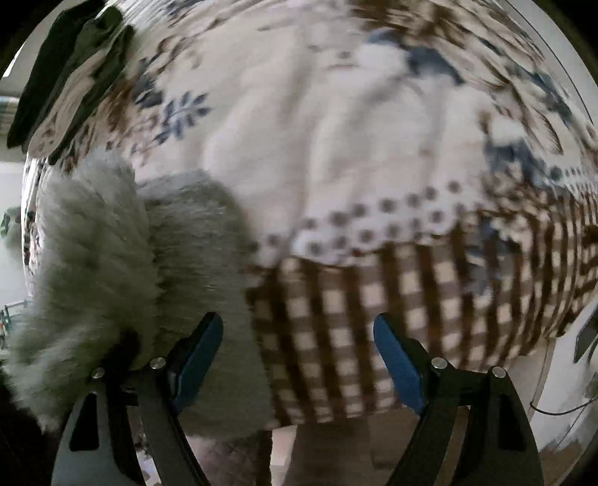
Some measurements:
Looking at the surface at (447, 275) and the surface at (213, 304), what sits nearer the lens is the surface at (447, 275).
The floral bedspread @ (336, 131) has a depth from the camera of 124 millimeters.
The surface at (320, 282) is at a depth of 138 millimeters.
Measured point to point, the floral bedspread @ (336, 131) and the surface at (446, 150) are 71 millimeters apart.
